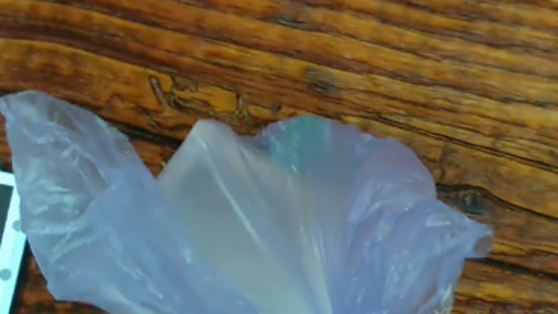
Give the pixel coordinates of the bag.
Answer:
(268, 247)

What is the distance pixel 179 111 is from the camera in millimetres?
630

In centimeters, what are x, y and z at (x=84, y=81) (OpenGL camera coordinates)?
(-17.1, 6.6, -63.8)

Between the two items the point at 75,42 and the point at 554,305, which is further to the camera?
the point at 75,42

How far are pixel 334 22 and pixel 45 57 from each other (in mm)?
258

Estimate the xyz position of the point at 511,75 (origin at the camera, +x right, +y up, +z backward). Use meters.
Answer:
(0.210, 0.074, -0.612)

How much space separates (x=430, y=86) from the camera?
61.7 centimetres

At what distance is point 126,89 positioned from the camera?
2.082 feet

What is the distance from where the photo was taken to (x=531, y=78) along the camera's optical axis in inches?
24.05

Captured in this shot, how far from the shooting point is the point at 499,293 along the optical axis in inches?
23.59

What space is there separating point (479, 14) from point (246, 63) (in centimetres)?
21.5

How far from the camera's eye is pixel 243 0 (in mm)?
634

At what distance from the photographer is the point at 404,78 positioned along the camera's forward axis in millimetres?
619

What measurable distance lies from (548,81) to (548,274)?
17.4 cm

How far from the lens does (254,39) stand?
2.069 feet
